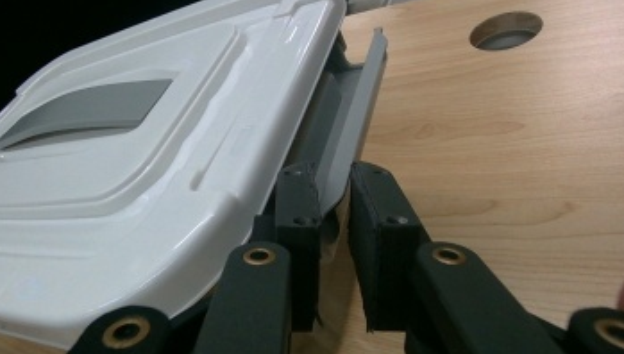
### Can you tell me whether pixel 261,131 or pixel 621,320 is closer to the camera? Answer in a sentence.
The nearer one is pixel 621,320.

### How far back is pixel 623,161 relative to pixel 199,270, as seen by the camera? Answer in inches. Roughly is fine. Tell me briefly.
by 4 inches

### Report the depth value at pixel 233,267. Answer in inches. Roughly is fine. Answer in a sentence.
The camera is 3 inches from pixel 233,267.

### how much farther is pixel 342,333 compared to pixel 338,190
Answer in inches. Roughly is fine. Tell me briefly.
About 4 inches.

### Kindly provide the distance between pixel 261,131 and pixel 623,161. Answer in inches. Roughly is fine. Tell me briefly.
Best guess: 7 inches.

